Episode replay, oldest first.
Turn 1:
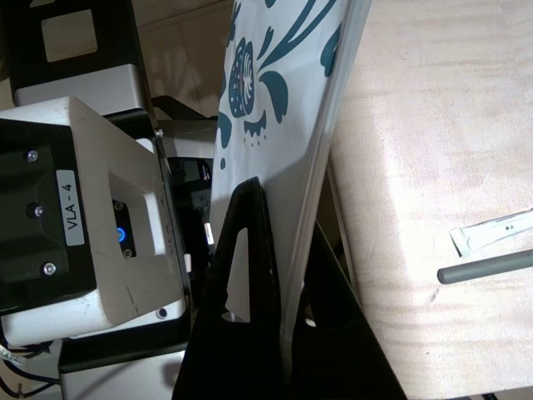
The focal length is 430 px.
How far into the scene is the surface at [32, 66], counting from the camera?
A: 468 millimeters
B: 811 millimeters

A

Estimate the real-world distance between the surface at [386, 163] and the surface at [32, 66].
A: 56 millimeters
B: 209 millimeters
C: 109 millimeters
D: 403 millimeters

D

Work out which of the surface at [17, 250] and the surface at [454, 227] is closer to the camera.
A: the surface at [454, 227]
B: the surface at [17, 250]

B

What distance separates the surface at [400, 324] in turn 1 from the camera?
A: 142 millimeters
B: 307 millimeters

B

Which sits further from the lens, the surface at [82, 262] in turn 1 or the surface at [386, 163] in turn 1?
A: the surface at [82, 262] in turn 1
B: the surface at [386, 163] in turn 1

B

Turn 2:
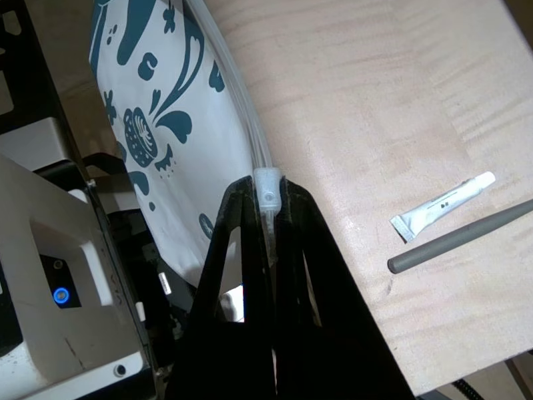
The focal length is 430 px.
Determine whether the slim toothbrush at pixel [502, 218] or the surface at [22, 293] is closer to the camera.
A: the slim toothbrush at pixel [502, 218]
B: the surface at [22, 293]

B

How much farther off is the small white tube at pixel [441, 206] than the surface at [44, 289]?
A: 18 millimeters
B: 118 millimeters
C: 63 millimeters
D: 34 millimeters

C

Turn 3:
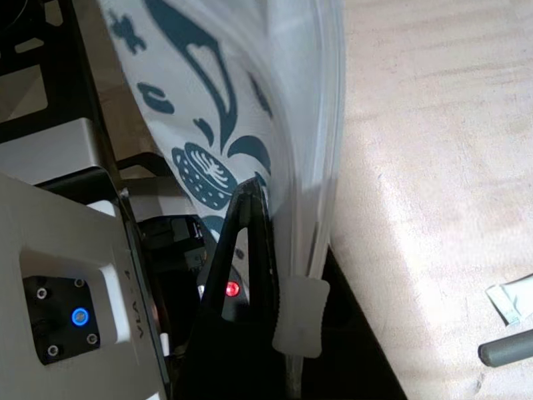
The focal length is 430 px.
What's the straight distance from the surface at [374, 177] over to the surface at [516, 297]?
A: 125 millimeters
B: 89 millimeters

B

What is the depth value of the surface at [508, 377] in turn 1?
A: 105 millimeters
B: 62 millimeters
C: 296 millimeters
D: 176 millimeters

C

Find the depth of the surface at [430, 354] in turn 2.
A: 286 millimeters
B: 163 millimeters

A

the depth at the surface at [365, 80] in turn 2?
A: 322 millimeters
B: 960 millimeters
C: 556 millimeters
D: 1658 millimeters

A

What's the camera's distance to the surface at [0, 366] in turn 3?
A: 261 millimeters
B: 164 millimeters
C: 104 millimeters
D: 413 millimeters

B

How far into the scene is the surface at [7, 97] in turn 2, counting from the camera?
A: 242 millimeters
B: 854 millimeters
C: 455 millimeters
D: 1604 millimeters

C

